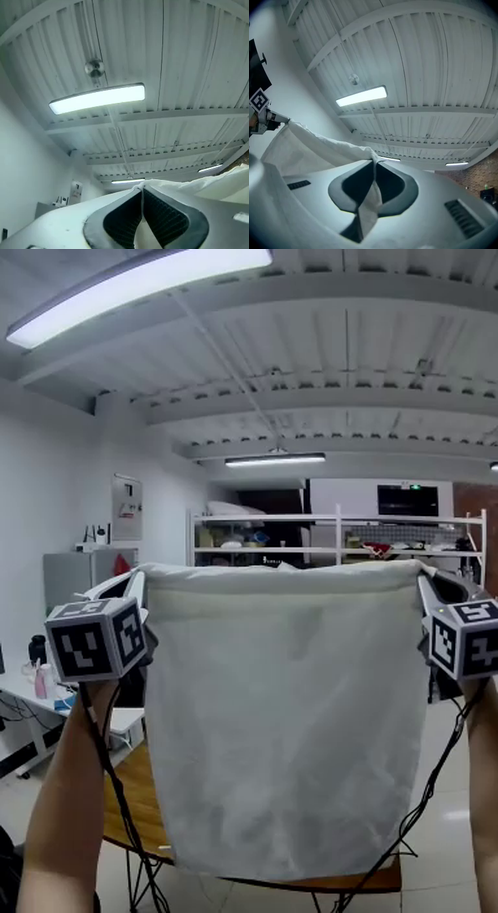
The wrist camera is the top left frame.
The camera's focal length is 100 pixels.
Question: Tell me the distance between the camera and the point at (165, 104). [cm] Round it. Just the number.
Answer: 156

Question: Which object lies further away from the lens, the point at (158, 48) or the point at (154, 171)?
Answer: point at (154, 171)

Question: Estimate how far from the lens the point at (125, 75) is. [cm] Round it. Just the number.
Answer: 128

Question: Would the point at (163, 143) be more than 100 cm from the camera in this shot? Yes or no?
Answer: yes

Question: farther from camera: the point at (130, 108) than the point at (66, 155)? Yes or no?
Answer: no

